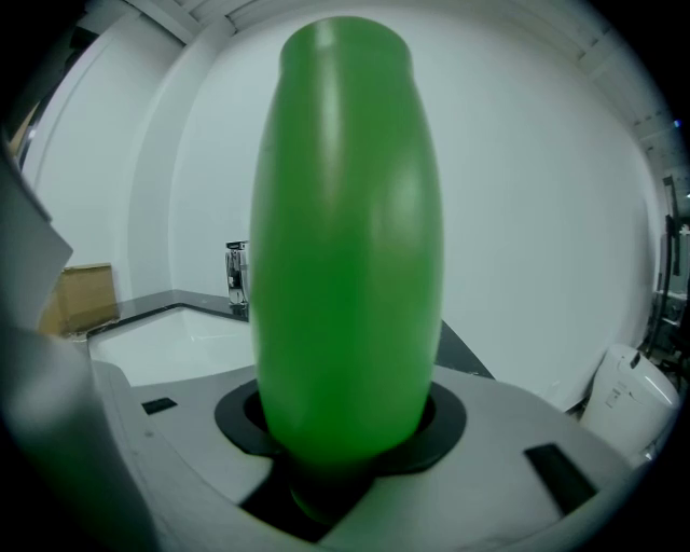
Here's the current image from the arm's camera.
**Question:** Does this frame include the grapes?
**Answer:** No.

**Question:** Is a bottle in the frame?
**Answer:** Yes.

